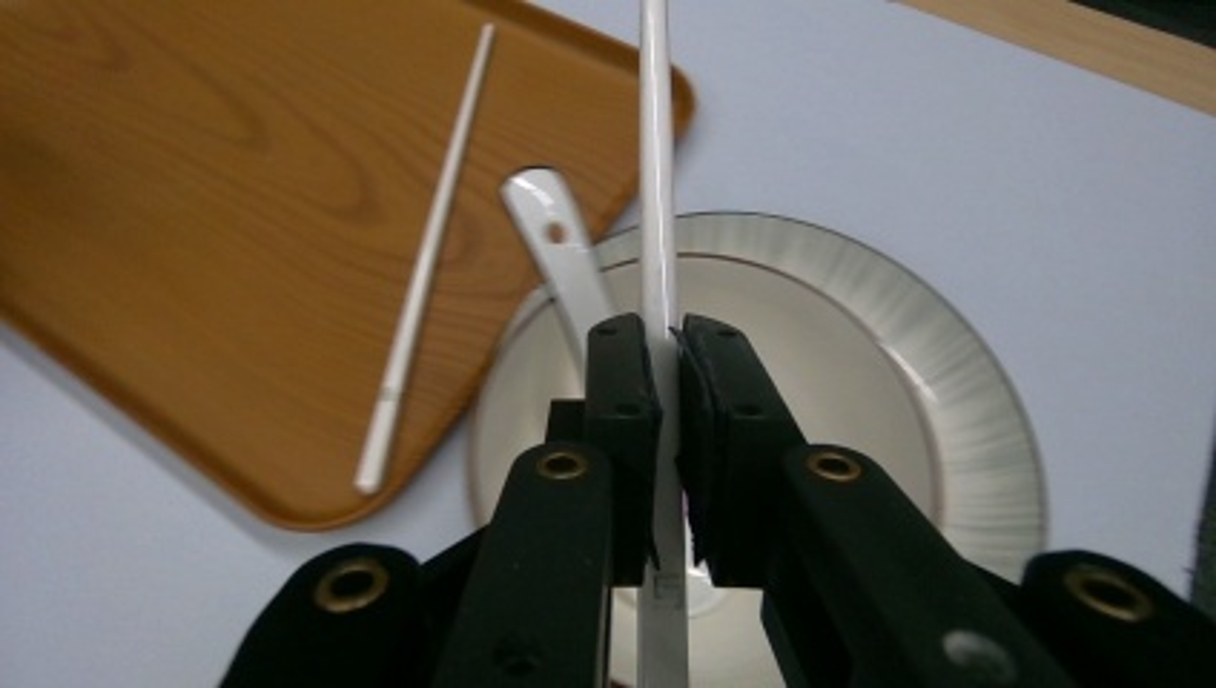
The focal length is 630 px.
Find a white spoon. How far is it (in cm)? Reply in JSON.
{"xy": [560, 259], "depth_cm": 16.8}
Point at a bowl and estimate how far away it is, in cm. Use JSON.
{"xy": [919, 417], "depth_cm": 15.7}
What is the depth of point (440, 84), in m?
0.312
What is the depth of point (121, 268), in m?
0.258
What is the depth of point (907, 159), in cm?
29.4
